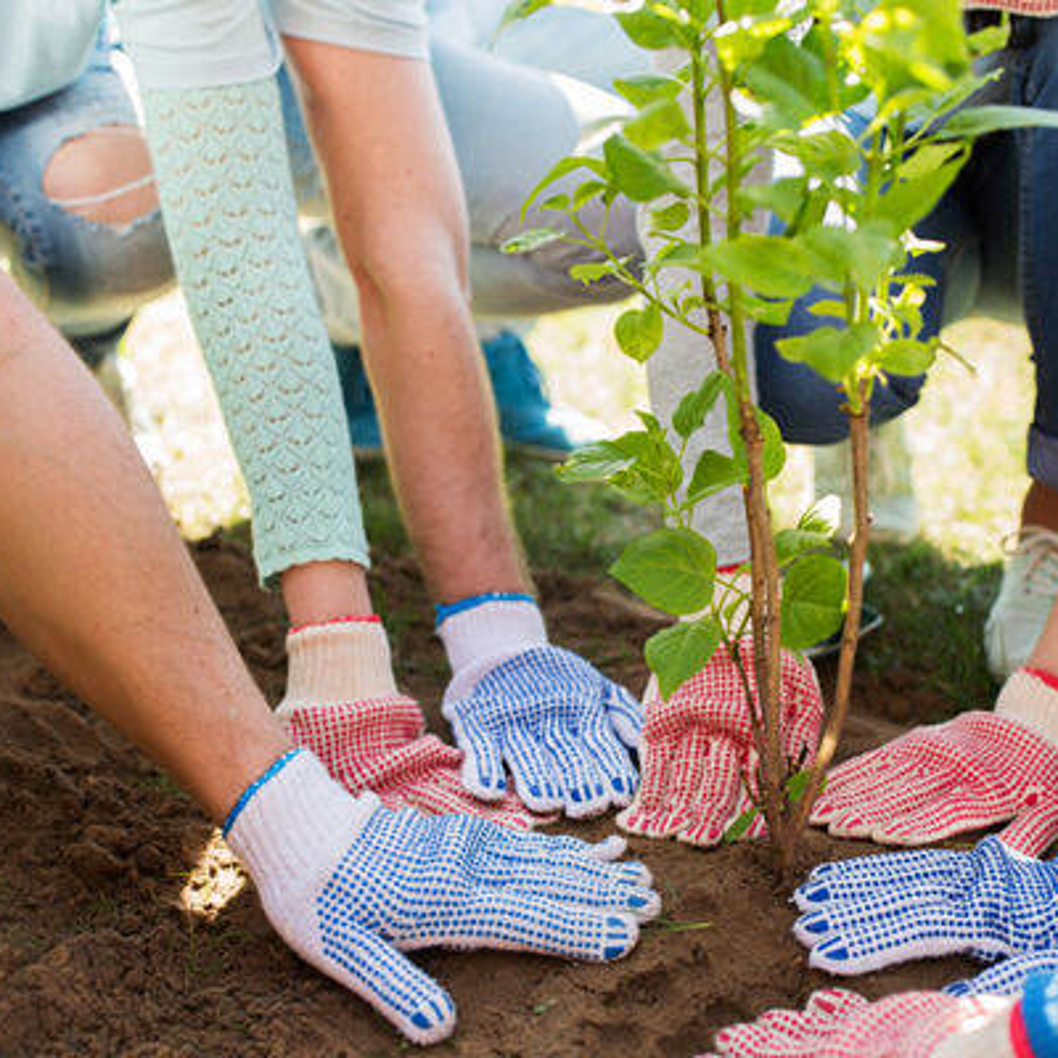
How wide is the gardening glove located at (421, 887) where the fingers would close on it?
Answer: 11.2 centimetres
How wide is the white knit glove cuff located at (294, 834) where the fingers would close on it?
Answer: 9.2 centimetres
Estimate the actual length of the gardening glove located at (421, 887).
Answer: 21.8 centimetres
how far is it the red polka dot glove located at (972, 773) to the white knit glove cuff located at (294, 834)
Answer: 39.2 centimetres
